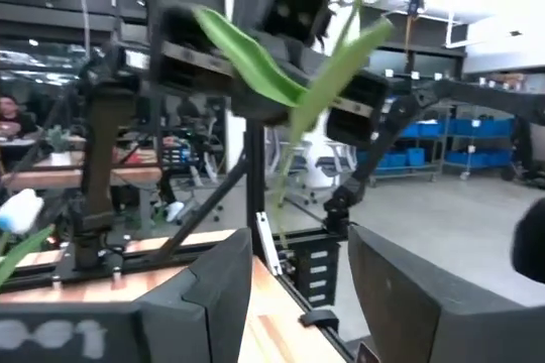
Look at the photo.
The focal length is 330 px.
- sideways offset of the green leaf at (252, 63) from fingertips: Left: 0.020 meters
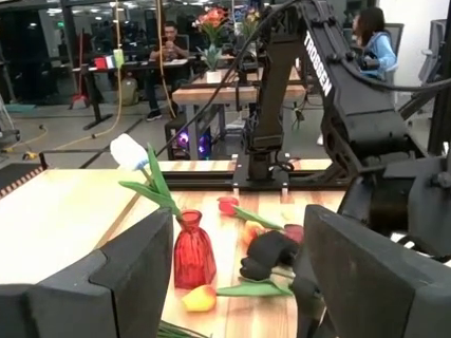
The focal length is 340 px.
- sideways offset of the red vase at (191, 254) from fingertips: Left: 0.037 meters
